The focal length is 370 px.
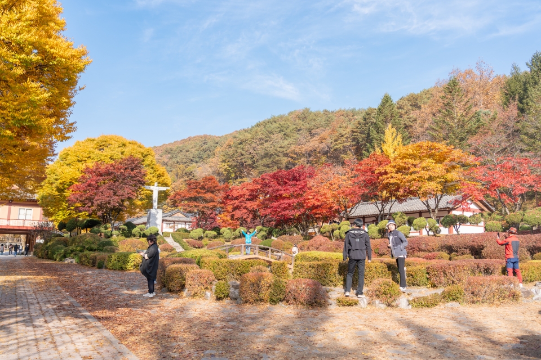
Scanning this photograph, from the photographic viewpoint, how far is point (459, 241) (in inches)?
593

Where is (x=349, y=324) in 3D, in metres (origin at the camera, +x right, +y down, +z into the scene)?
(1.28, 2.35, 6.01)

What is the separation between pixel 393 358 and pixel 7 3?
1146 cm

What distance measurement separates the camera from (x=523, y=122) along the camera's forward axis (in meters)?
32.1

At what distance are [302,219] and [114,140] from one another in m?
24.8

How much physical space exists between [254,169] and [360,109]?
22526mm

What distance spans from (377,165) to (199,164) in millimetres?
49182

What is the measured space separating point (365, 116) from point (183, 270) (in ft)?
133

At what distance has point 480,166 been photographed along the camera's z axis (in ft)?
74.6

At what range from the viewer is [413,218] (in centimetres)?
2569

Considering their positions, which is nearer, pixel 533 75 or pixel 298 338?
pixel 298 338

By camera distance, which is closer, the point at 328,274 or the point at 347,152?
the point at 328,274

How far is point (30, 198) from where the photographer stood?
1590 inches

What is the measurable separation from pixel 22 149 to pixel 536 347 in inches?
476

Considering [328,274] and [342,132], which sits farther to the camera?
[342,132]

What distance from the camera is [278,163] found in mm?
49031

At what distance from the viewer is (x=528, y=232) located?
21953 mm

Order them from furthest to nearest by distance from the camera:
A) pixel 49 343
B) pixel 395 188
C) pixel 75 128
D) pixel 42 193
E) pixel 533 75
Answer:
pixel 533 75
pixel 42 193
pixel 395 188
pixel 75 128
pixel 49 343

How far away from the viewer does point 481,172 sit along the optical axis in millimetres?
22188

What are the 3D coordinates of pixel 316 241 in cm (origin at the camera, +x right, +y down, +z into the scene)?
(275, 367, 2212)

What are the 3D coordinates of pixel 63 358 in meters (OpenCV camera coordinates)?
(-2.39, 2.06, 4.25)

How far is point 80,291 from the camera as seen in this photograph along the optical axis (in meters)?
9.72

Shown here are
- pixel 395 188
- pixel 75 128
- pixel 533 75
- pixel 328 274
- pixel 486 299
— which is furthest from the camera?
pixel 533 75
